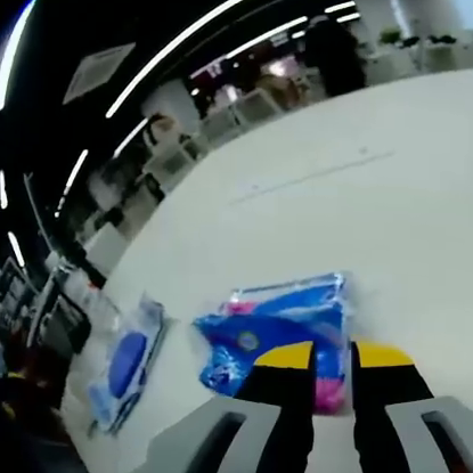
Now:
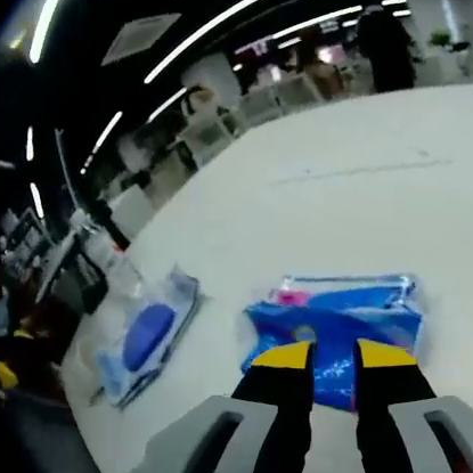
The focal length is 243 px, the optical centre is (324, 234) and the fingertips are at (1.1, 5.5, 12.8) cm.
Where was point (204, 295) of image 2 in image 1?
[170, 318]
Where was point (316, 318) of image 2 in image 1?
[257, 324]
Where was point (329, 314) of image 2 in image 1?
[269, 318]
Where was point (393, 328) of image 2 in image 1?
[323, 325]
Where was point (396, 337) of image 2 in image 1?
[327, 334]
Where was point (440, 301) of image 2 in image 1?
[375, 294]
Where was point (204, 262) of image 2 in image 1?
[170, 286]
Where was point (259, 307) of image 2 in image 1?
[206, 319]
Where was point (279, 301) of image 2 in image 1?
[229, 313]
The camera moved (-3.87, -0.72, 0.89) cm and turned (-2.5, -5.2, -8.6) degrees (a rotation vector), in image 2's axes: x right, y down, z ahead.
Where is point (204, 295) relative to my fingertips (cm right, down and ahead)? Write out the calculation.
In image 1: (170, 318)
Lens distortion: too large to triangulate
Depth: about 26.0 cm
Right of the camera: about -14.5 cm
Down from the camera: about 7.4 cm
Offset = (right, down, depth) - fingertips = (-14.5, 7.4, 26.0) - (1.1, 5.5, 12.8) = (-15.6, 1.9, 13.2) cm
Is that point where the fingertips would close? no
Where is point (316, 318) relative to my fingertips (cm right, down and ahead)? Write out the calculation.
In image 1: (257, 324)
Lens distortion: too large to triangulate
Depth: about 15.7 cm
Right of the camera: about -0.6 cm
Down from the camera: about 5.7 cm
Offset = (right, down, depth) - fingertips = (-0.6, 5.7, 15.7) - (1.1, 5.5, 12.8) = (-1.7, 0.2, 2.9) cm
Is that point where the fingertips would close? no
